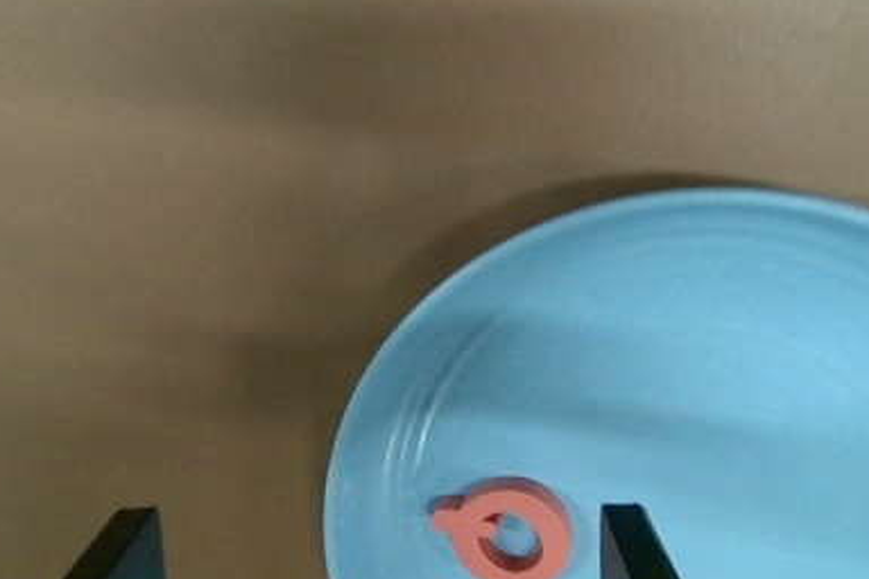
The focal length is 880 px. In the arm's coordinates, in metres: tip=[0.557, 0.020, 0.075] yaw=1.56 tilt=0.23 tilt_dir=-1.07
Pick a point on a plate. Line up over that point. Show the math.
Plate: pixel (795, 387)
Going straight down, the gripper lands at: (450, 373)
Offset right in the picture ≈ 0.087 m
Offset up in the picture ≈ 0.000 m
Picture right, in the arm's axes = (cos(yaw), sin(yaw)) = (cos(1.56), sin(1.56)) = (0.011, 1.000)
Picture up, in the arm's axes = (-sin(yaw), cos(yaw)) = (-1.000, 0.011)
Move = offset right × picture right + offset up × picture up = 0.087 × (0.011, 1.000) + 0.000 × (-1.000, 0.011) = (0.001, 0.087) m
Goal = tip + move = (0.557, 0.020) + (0.001, 0.087) = (0.558, 0.107) m
Distance to move = √(0.001² + 0.087²) = 0.087 m
Lined up to begin with (within 0.02 m)? 0.087 ≥ 0.02, so no
